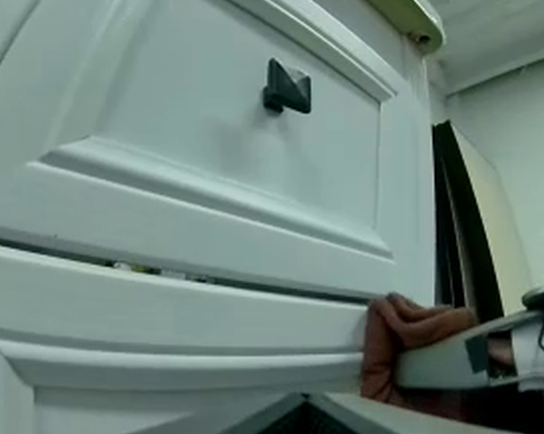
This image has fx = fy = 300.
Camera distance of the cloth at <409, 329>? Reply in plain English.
Measured from the camera, the cloth at <409, 329> is 163 millimeters away.
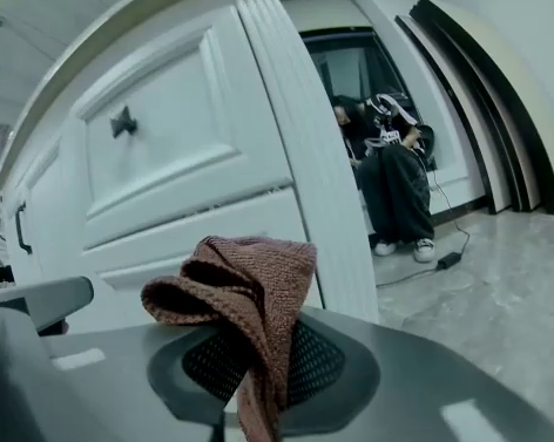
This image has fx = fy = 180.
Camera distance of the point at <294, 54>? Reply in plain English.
Measured from the camera, the point at <294, 54> is 131 millimeters away.
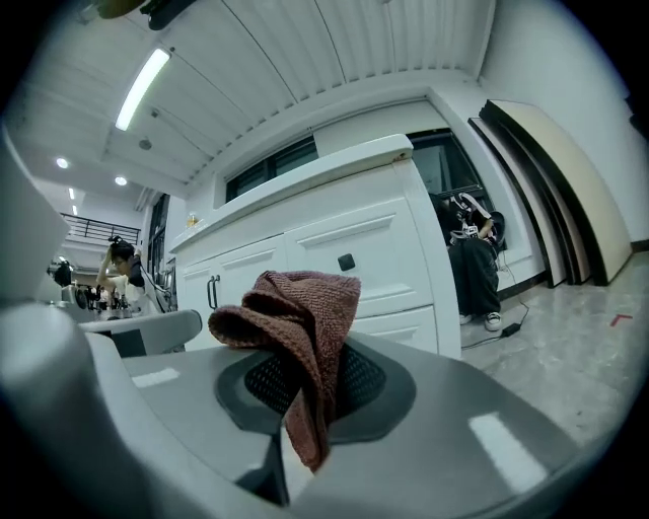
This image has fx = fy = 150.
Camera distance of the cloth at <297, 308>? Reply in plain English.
Measured from the camera, the cloth at <297, 308> is 87 millimeters away.
